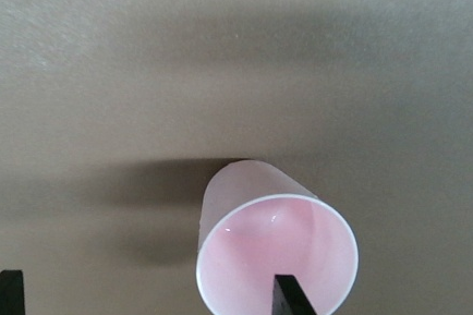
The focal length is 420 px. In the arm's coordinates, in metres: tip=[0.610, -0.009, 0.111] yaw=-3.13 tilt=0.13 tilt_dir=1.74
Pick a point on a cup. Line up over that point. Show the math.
Cup: pixel (275, 247)
Going straight down, the gripper lands at: (156, 193)
Gap right in the picture ≈ 0.074 m
Gap up in the picture ≈ -0.029 m
Picture right, in the arm's axes = (cos(yaw), sin(yaw)) = (cos(-3.13), sin(-3.13)) = (-1.000, -0.012)
Picture up, in the arm's axes = (-sin(yaw), cos(yaw)) = (0.012, -1.000)
Move = gap right × picture right + gap up × picture up = 0.074 × (-1.000, -0.012) + (-0.029) × (0.012, -1.000) = (-0.074, 0.028) m
New position = tip + move = (0.610, -0.009) + (-0.074, 0.028) = (0.536, 0.019) m
Distance to move = √((-0.074)² + 0.028²) = 0.079 m
Lined up before moving (within 0.02 m)? 0.079 ≥ 0.02, so no
